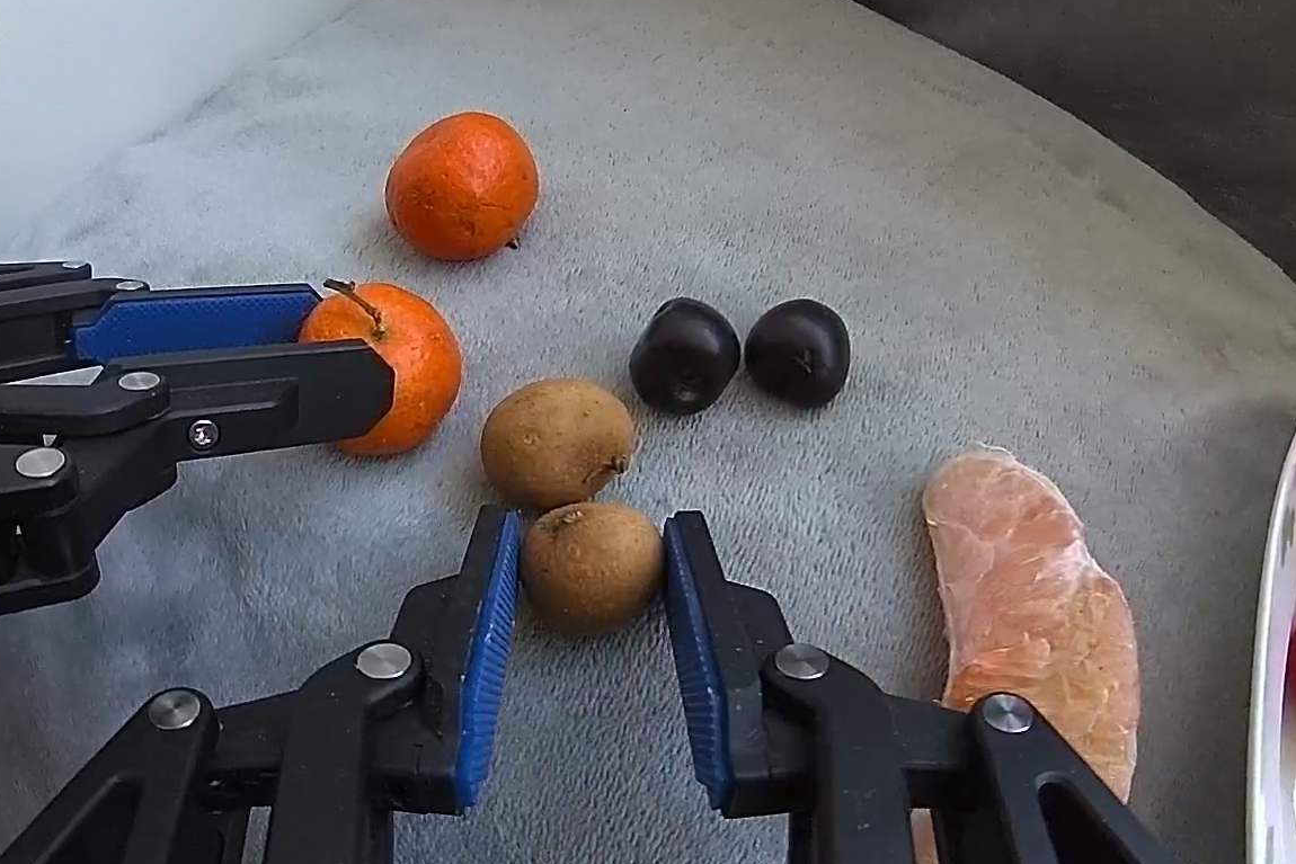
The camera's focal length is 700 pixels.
Since the small dark round fruit located at x=800, y=352 won't move, the small round brown fruit located at x=593, y=560 must go to the right in the image to meet it.
Toward the small dark round fruit located at x=800, y=352, the small round brown fruit located at x=593, y=560 must move in the image in this vertical direction: up.
